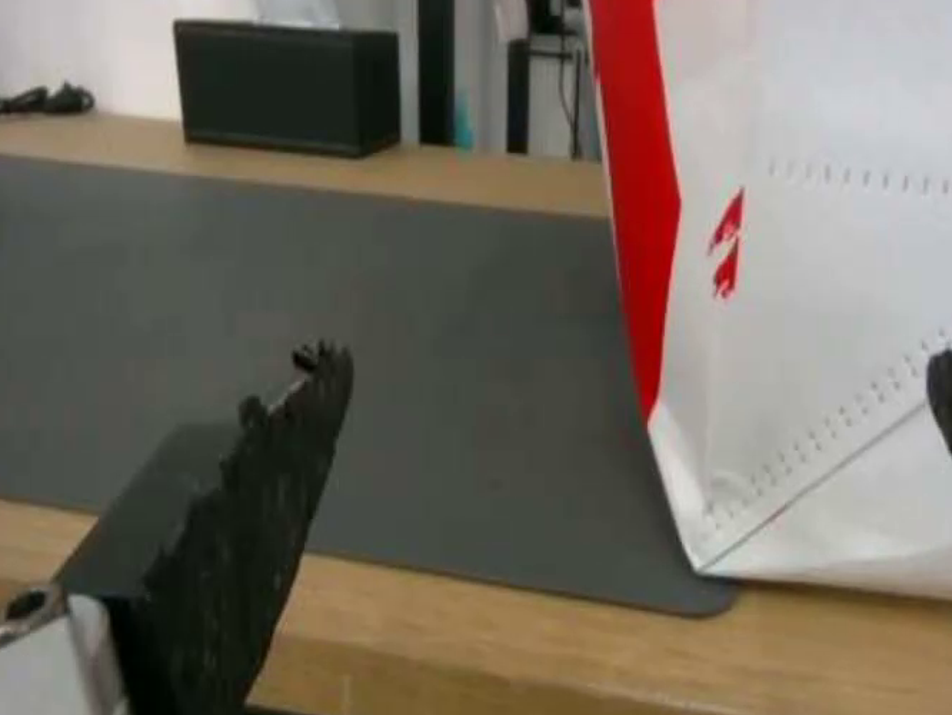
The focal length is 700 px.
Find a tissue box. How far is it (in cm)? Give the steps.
Position in the image: (262, 86)
Opposite edges: (179, 81), (399, 96)
Size in the image = sqrt((399 - 179)^2 + (96 - 81)^2) = 221 px
Real size: about 23.3 cm
Distance from the camera = focal length * real size / size in the image = 700 * 23.3 / 221 = 73.8 cm
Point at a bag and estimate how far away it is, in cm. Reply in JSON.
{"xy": [934, 103], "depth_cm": 17.7}
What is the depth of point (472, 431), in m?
0.306
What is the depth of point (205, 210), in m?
0.553
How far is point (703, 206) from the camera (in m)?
0.201
